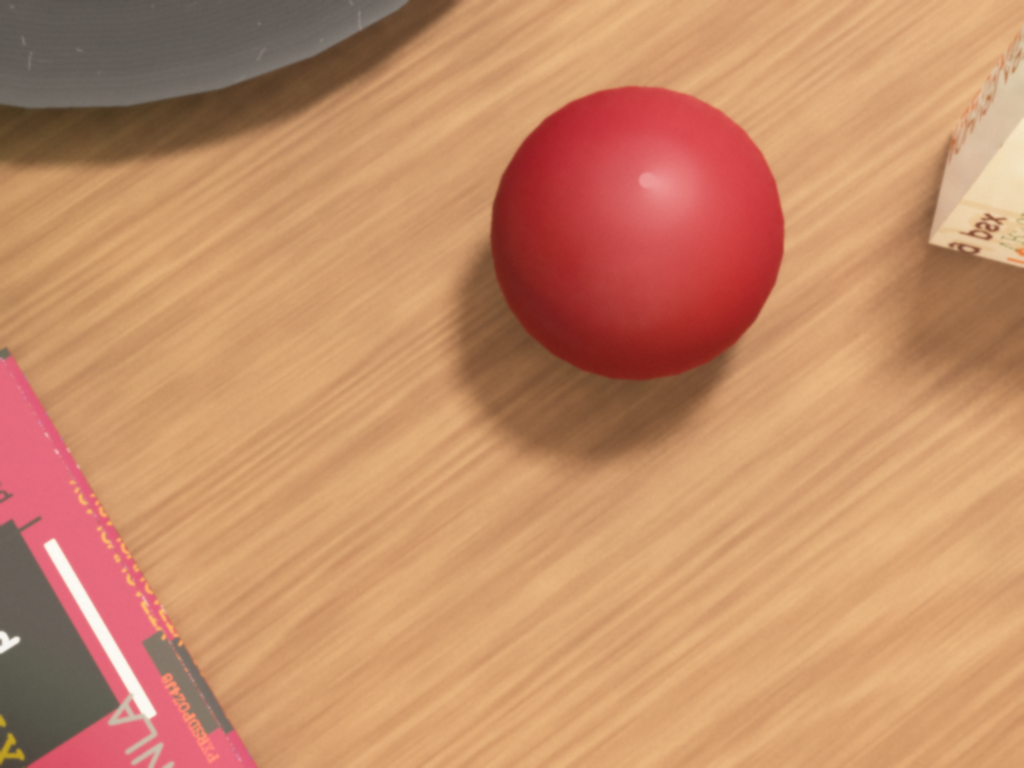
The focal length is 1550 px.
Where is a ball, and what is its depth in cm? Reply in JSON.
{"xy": [637, 233], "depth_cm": 27.3}
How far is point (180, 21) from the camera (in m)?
0.329
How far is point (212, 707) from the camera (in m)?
0.307
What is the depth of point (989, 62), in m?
0.340
